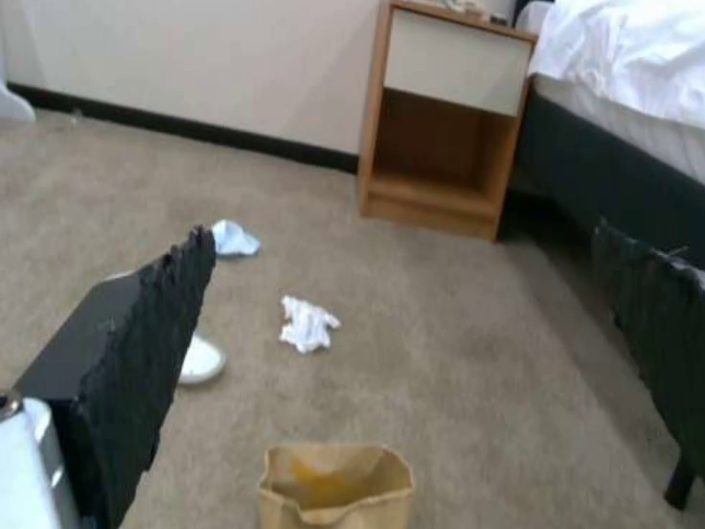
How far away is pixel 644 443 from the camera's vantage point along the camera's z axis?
0.778 meters

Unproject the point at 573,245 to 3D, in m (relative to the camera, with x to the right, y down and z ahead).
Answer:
(0.699, -0.044, 1.456)

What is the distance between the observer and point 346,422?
2.294 ft

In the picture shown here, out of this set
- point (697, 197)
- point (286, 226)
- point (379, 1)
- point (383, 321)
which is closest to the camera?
point (697, 197)

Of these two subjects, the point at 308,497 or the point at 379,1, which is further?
the point at 379,1

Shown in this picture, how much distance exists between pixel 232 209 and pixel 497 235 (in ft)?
2.553

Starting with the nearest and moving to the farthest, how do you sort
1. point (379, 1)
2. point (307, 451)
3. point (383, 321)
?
point (307, 451) → point (383, 321) → point (379, 1)

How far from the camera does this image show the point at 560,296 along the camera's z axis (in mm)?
1161

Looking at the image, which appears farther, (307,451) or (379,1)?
(379,1)

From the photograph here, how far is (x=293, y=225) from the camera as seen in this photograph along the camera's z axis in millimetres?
1196

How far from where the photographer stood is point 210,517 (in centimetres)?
54.3

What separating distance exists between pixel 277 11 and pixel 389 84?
1.549 ft

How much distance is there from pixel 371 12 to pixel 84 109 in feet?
3.129

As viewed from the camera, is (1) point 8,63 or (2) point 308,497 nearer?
(2) point 308,497

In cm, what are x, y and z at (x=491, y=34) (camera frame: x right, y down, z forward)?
(35.7, -44.3, 117.7)

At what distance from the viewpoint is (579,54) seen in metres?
0.966

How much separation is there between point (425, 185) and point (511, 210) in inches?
15.93

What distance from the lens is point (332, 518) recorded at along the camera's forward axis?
53.3 centimetres

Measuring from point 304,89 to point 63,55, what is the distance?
751 millimetres

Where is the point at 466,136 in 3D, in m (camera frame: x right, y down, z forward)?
(0.381, -0.319, 1.538)

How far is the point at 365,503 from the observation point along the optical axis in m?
0.524

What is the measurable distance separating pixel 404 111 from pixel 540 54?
50.4cm

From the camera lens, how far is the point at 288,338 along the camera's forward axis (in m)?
0.821
